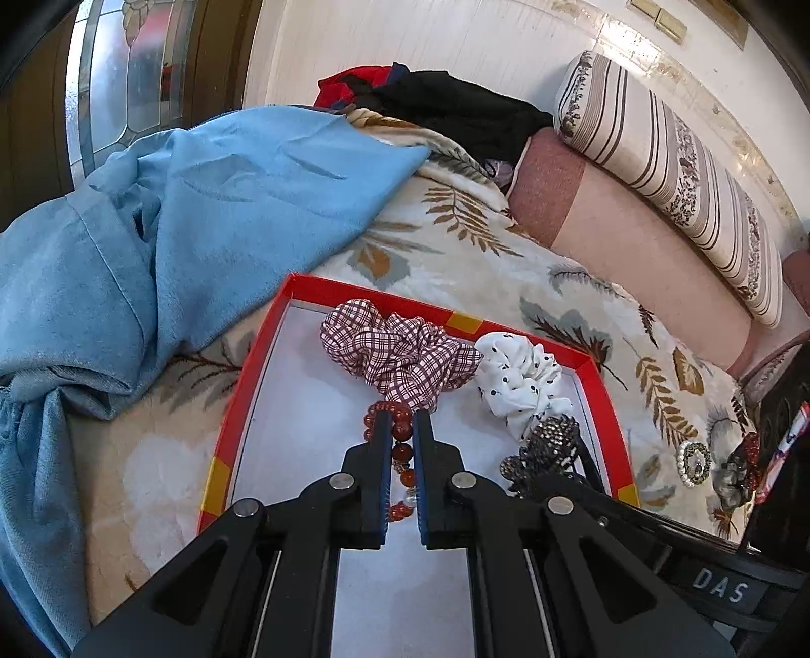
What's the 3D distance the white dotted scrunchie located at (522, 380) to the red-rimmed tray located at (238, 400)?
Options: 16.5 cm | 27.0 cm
16.5 cm
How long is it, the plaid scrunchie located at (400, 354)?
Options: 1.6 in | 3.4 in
3.4 in
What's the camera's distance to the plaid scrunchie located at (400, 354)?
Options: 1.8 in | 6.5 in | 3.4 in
6.5 in
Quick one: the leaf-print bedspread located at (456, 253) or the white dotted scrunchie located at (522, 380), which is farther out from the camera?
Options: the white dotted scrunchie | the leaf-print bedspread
the leaf-print bedspread
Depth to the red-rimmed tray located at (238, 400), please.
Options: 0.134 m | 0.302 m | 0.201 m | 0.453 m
0.134 m
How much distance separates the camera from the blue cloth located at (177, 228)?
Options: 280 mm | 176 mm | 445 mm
176 mm
